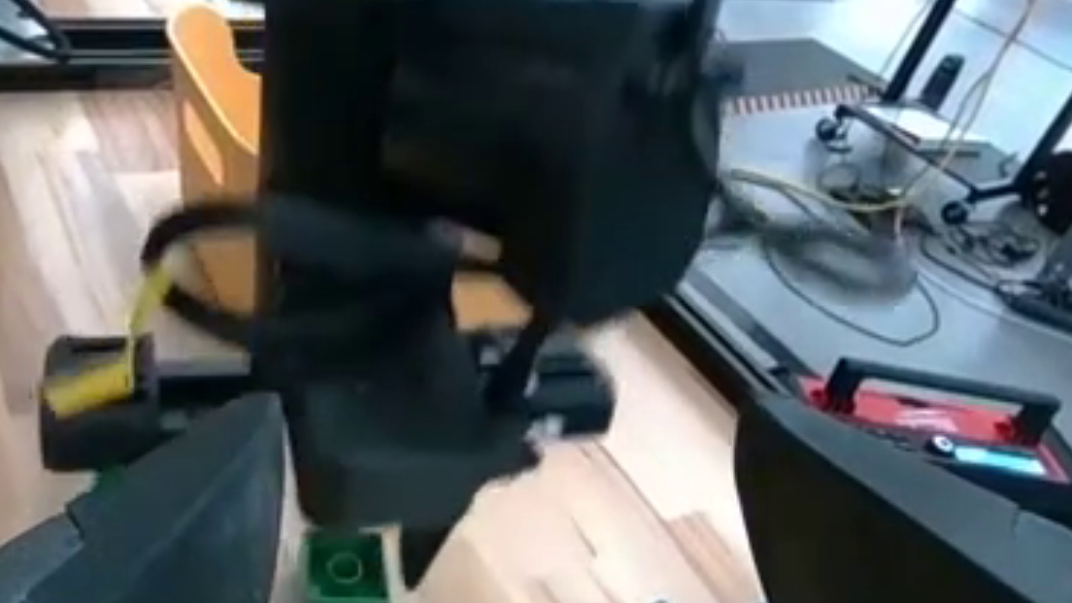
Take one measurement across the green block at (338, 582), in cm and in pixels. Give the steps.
True size ≈ 3.2 cm
Endpoints: (304, 582), (388, 582)
Size in the image = 388 − 304 = 84 px
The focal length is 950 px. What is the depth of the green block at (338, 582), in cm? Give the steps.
Distance = focal length × true size / size in the image = 950 × 3.2 / 84 = 36.2 cm
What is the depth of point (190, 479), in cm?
8.1
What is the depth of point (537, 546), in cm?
40.7
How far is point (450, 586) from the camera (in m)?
0.378
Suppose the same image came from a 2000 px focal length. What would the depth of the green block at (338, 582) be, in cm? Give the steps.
Distance = focal length × true size / size in the image = 2000 × 3.2 / 84 = 76.2 cm
